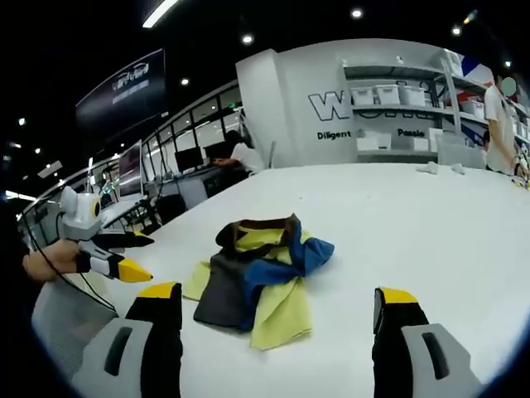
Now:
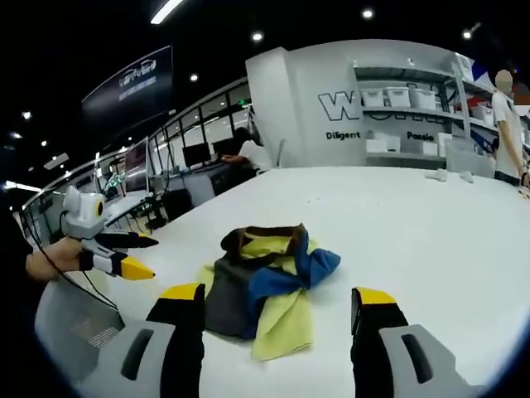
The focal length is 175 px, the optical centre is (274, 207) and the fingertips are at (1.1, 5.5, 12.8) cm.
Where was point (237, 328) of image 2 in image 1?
[234, 319]
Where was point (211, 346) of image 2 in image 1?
[208, 338]
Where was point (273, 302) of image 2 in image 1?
[269, 291]
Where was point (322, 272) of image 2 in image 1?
[317, 259]
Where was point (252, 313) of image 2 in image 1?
[249, 303]
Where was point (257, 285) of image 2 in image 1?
[253, 277]
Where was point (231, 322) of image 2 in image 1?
[228, 314]
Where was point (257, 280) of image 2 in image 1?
[253, 272]
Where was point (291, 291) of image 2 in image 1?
[287, 280]
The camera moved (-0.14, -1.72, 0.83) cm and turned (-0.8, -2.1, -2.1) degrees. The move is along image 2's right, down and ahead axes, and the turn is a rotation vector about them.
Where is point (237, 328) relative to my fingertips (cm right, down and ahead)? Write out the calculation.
In image 1: (234, 319)
Lens distortion: too large to triangulate
Depth by eye ≈ 18.4 cm
Right of the camera ≈ -4.9 cm
Down from the camera ≈ 15.7 cm
Offset = (right, down, depth) − fingertips = (-4.9, 15.7, 18.4) − (1.1, 5.5, 12.8) = (-6.0, 10.2, 5.6) cm
Between the fingers? no
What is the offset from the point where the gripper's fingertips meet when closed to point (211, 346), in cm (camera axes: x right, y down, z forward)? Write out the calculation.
In image 1: (208, 338)
Lens distortion: too large to triangulate
Depth by eye ≈ 16.8 cm
Right of the camera ≈ -8.4 cm
Down from the camera ≈ 18.4 cm
Offset = (right, down, depth) − fingertips = (-8.4, 18.4, 16.8) − (1.1, 5.5, 12.8) = (-9.5, 12.9, 4.0) cm
Between the fingers? no
